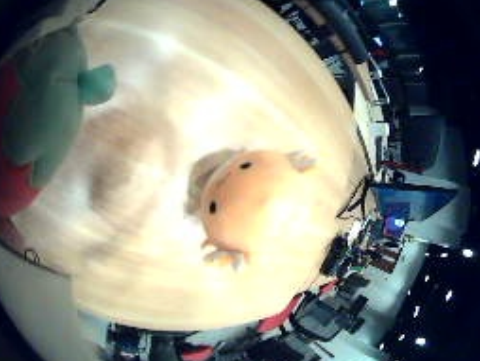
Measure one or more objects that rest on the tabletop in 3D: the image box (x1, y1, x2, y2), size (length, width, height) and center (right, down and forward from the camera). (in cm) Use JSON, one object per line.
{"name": "orange axolotl plush toy", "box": [198, 149, 316, 270], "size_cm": [11.2, 5.8, 11.8], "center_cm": [-0.3, 0.8, 14.0]}

